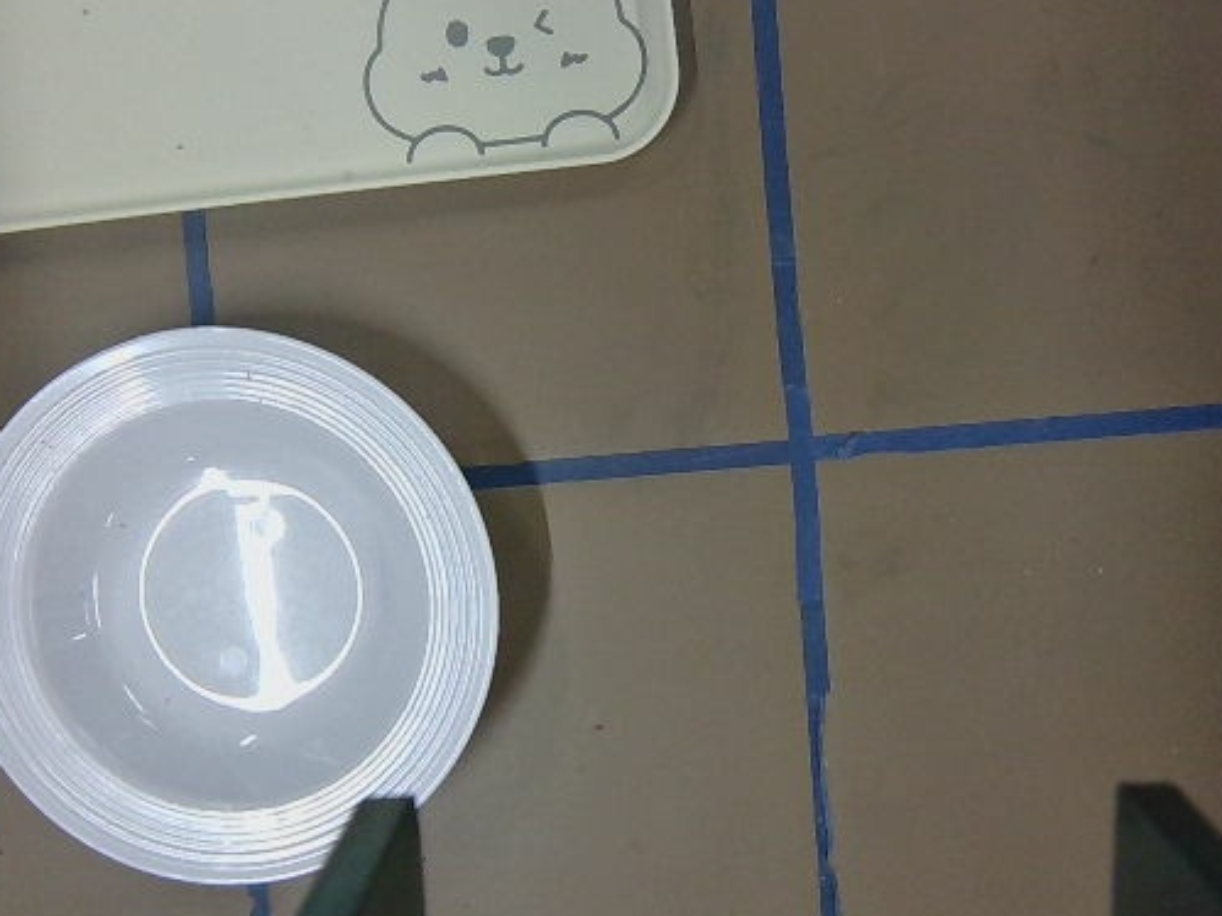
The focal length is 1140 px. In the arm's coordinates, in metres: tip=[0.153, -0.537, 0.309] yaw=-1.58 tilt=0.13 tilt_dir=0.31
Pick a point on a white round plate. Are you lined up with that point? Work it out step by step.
White round plate: pixel (221, 581)
Where the gripper would land: (740, 551)
Gap right in the picture: about -0.220 m
Gap up in the picture: about -0.007 m
Picture right, in the arm's axes = (cos(yaw), sin(yaw)) = (cos(-1.58), sin(-1.58)) = (-0.009, -1.000)
Picture up, in the arm's axes = (-sin(yaw), cos(yaw)) = (1.000, -0.009)
Move = gap right * picture right + gap up * picture up = -0.220 * (-0.009, -1.000) + (-0.007) * (1.000, -0.009) = (-0.005, 0.220) m
New position = tip + move = (0.153, -0.537) + (-0.005, 0.220) = (0.148, -0.317) m
Distance to move = sqrt((-0.005)^2 + 0.220^2) = 0.220 m
Lined up (within 0.02 m)? 0.220 >= 0.02, so no
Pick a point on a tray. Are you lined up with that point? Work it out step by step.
Tray: pixel (150, 13)
Where the gripper would land: (740, 551)
Gap right in the picture: about -0.238 m
Gap up in the picture: about 0.231 m
Picture right, in the arm's axes = (cos(yaw), sin(yaw)) = (cos(-1.58), sin(-1.58)) = (-0.009, -1.000)
Picture up, in the arm's axes = (-sin(yaw), cos(yaw)) = (1.000, -0.009)
Move = gap right * picture right + gap up * picture up = -0.238 * (-0.009, -1.000) + 0.231 * (1.000, -0.009) = (0.233, 0.236) m
New position = tip + move = (0.153, -0.537) + (0.233, 0.236) = (0.386, -0.301) m
Distance to move = sqrt(0.233^2 + 0.236^2) = 0.332 m
Lined up (within 0.02 m)? 0.332 >= 0.02, so no
